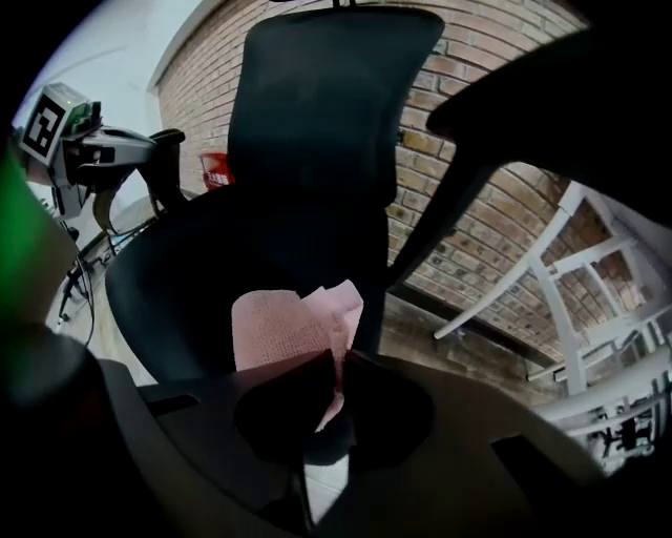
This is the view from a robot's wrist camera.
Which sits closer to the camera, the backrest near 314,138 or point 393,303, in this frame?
The backrest near 314,138.

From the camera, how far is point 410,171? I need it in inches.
16 in.

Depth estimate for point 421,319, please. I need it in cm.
67 cm.

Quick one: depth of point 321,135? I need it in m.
0.29 m.

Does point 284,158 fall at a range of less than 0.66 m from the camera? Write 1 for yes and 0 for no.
1

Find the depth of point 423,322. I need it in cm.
66 cm.

